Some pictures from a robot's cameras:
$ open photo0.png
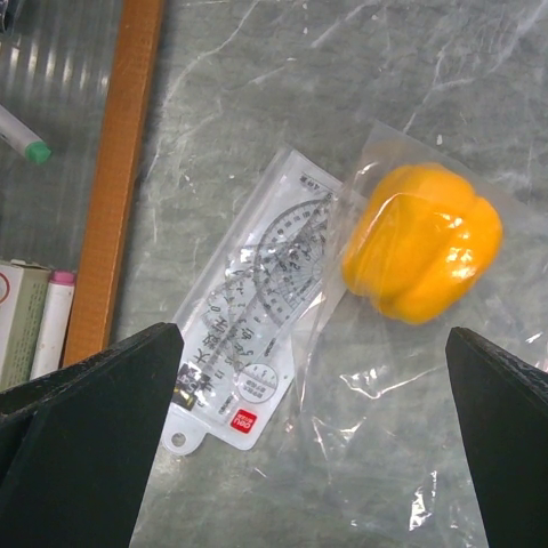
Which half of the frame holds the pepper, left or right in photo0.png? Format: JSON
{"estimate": "right"}
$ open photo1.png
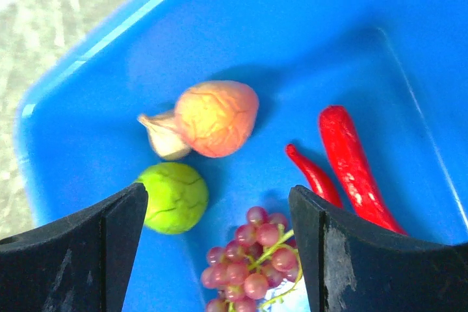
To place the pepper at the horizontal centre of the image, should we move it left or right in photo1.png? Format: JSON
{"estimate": "left"}
